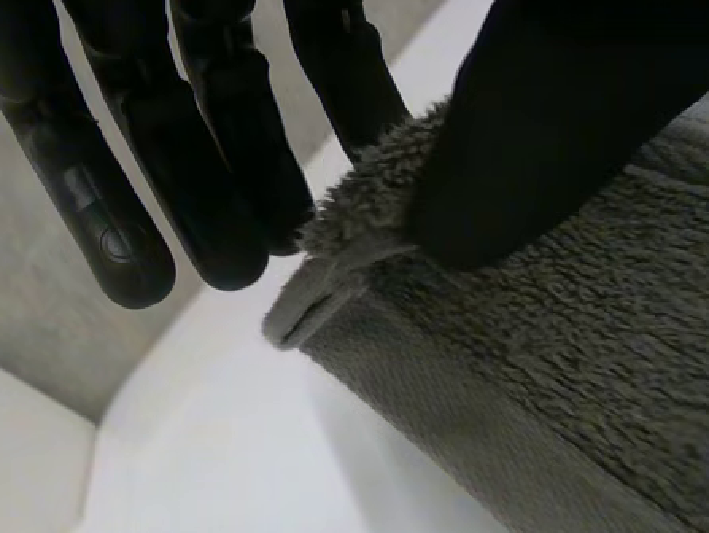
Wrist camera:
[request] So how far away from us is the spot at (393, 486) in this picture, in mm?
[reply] 191 millimetres.
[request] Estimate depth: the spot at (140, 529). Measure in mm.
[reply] 321 millimetres.
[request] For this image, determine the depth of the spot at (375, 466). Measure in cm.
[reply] 20.4 centimetres.
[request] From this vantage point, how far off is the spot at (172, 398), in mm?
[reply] 421 millimetres.
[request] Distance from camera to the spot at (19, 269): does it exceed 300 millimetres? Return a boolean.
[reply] True
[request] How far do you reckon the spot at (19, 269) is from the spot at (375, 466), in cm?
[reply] 42.9 centimetres.
